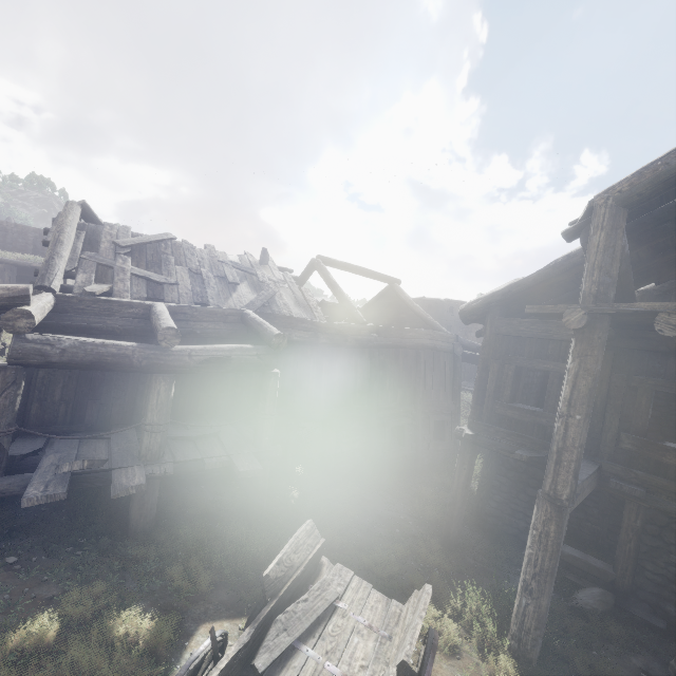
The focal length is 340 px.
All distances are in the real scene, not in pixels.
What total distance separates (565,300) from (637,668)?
7.40m

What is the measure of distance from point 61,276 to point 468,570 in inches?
470

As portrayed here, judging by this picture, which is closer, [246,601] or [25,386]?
[246,601]

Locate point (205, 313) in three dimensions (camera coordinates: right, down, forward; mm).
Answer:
(-3566, -668, 9094)

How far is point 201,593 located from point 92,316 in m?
6.18

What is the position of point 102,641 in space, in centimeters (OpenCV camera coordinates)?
(-281, 363, 404)

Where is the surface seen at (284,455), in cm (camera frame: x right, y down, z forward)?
(-165, 365, 1048)

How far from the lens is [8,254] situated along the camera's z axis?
23.9 m

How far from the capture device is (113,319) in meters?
7.93

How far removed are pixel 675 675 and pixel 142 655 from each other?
26.2 ft

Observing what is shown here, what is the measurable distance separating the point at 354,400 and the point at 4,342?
16254 millimetres

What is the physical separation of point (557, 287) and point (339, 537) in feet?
25.8

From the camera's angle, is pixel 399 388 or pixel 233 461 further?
pixel 399 388

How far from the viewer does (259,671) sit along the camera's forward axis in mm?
3461

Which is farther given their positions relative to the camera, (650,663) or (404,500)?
(404,500)

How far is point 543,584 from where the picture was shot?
5043 mm

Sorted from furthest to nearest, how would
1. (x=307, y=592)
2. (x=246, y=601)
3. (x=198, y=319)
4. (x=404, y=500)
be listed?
(x=404, y=500) > (x=198, y=319) > (x=246, y=601) > (x=307, y=592)

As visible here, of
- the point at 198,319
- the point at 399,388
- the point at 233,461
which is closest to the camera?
the point at 233,461

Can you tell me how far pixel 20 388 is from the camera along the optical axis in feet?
18.2

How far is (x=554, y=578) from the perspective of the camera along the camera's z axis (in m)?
5.07

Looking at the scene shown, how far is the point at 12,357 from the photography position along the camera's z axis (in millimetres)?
5387

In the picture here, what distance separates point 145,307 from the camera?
27.3 feet

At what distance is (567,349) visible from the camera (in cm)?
726
